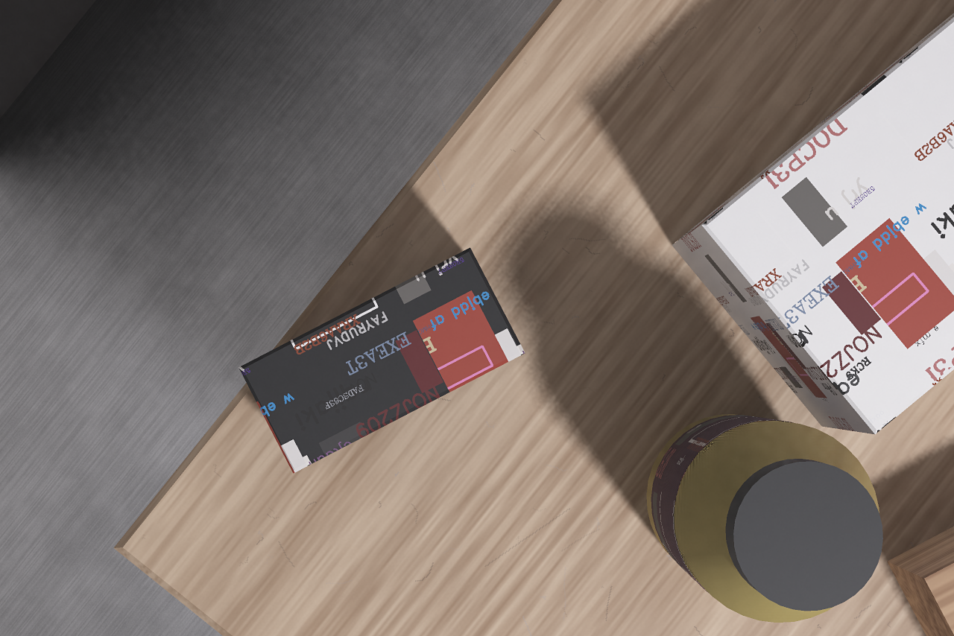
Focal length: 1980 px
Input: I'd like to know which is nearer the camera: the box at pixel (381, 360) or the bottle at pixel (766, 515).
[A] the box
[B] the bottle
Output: [B]
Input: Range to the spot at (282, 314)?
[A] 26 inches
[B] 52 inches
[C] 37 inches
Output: [B]
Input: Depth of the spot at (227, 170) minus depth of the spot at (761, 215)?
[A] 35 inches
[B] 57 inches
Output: [A]
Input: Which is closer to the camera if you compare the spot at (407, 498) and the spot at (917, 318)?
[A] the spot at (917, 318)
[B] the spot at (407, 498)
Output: [A]
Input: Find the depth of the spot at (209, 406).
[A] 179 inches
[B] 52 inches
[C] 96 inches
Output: [B]
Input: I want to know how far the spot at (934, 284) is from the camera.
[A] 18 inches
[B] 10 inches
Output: [A]
